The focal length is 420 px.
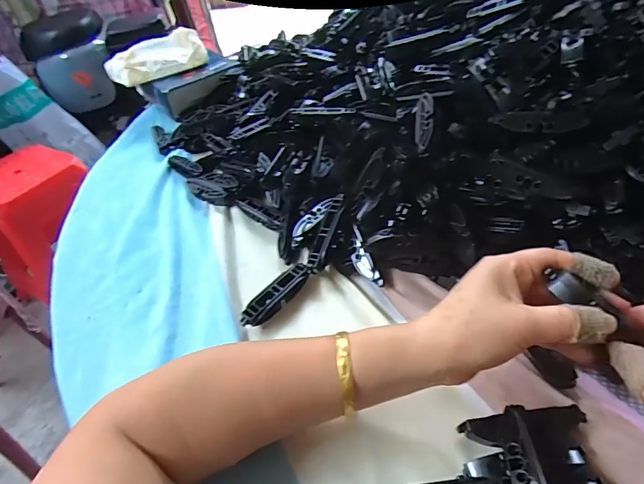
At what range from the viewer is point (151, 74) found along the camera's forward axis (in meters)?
0.68

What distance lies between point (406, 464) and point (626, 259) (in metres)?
0.24

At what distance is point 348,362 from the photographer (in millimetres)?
256

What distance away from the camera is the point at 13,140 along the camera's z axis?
1.87 m

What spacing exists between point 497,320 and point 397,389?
74 mm

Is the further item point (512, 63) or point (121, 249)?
point (121, 249)

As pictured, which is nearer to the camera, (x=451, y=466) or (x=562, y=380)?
(x=451, y=466)

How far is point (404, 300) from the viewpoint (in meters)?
0.38

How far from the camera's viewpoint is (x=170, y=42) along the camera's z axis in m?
0.71

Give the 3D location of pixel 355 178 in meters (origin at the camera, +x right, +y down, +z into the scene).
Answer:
(0.035, -0.067, 0.435)

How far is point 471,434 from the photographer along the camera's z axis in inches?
10.99

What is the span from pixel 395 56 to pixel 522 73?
0.15 metres

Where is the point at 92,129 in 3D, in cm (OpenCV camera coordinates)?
(-118.2, -57.7, 214.1)

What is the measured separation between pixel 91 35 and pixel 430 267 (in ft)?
7.91

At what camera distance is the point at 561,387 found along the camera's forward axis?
11.84 inches

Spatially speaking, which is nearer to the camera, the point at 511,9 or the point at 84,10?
the point at 511,9

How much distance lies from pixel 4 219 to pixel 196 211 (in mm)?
1073

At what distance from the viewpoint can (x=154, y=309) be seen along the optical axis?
39.9cm

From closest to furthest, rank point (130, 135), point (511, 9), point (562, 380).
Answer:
point (562, 380)
point (511, 9)
point (130, 135)

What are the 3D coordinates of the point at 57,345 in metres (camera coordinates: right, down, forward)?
(-0.244, 0.096, 0.384)

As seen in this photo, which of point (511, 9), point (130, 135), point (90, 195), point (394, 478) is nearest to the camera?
point (394, 478)

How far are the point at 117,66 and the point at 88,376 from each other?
54.0cm

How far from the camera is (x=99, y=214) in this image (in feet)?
1.72
